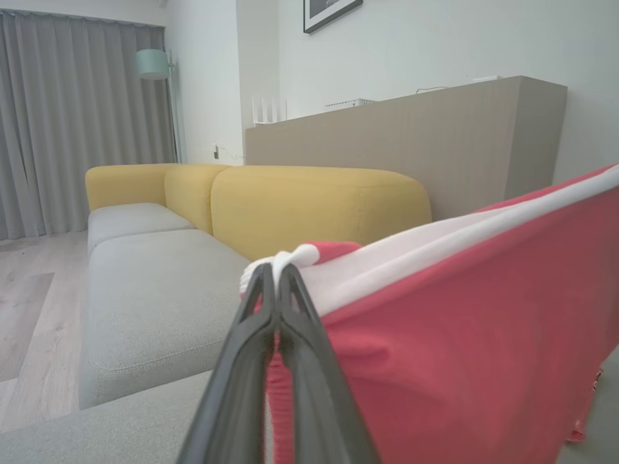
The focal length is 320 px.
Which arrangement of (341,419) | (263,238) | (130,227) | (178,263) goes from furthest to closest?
(130,227) → (263,238) → (178,263) → (341,419)

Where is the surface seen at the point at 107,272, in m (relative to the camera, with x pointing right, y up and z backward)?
(-0.689, -0.136, -0.996)

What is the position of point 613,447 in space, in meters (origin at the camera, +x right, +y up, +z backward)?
(0.382, -0.270, -0.396)

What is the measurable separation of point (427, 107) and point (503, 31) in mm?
361

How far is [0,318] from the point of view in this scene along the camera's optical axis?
4.307ft

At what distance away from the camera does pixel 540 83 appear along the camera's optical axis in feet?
2.591

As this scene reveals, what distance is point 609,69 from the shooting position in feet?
2.671

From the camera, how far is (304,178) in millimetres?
988

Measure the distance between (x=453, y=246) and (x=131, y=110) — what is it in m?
3.912

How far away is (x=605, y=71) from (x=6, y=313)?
2.439 m

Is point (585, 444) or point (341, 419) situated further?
point (585, 444)

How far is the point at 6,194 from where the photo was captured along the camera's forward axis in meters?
2.686

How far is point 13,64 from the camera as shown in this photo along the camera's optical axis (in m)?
2.583

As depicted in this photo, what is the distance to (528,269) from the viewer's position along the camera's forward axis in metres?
0.158

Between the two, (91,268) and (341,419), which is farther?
(91,268)

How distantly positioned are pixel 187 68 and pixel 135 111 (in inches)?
37.98

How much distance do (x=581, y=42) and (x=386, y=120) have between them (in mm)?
505

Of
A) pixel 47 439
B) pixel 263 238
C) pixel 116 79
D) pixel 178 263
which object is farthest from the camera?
pixel 116 79

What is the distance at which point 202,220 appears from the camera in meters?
1.782

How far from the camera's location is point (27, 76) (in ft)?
8.730

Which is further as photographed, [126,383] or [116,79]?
[116,79]

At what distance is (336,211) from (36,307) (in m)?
1.658

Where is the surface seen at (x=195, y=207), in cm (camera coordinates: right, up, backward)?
(-70.3, 15.1, -188.0)
